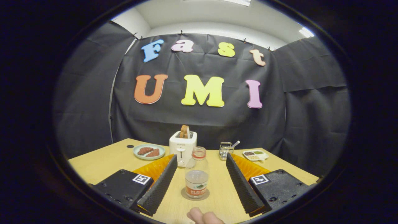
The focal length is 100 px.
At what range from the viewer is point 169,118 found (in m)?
0.765

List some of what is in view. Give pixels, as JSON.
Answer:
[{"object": "round coaster", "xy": [185, 196]}, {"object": "bottle", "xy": [196, 172]}]

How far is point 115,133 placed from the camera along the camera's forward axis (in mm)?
709

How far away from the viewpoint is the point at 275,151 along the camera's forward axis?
829mm

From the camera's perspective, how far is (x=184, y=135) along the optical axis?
490 mm

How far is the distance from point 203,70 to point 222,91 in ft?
0.904

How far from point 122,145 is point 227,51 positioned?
136.9 cm

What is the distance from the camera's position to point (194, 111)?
0.782m

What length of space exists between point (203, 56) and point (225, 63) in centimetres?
21.8

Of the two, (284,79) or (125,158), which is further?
(284,79)

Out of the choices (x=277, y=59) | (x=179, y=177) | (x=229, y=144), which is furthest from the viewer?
(x=277, y=59)

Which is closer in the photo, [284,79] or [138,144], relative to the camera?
[138,144]

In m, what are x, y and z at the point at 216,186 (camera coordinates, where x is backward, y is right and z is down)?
(-0.295, 0.056, 0.314)

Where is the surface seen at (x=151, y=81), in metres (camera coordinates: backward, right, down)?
(-0.786, -0.452, -0.350)

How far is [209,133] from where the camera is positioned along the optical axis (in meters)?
0.768

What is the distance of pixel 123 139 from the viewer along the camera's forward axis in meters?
0.737

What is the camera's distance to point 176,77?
802 millimetres

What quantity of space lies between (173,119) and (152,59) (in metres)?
0.748
